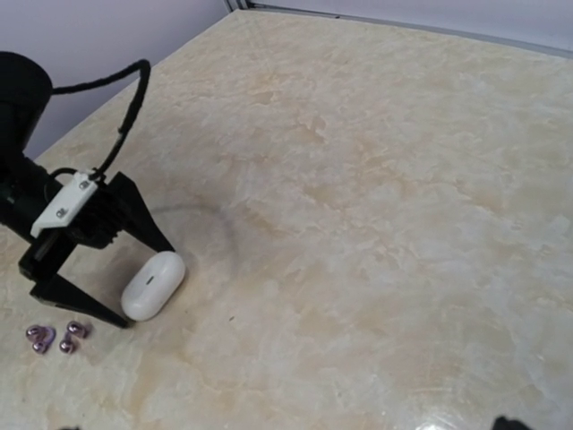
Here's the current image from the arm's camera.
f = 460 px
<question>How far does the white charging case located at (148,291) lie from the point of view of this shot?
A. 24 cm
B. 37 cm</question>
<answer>B.</answer>
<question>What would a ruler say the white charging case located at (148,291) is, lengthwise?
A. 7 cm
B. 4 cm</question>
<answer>A.</answer>
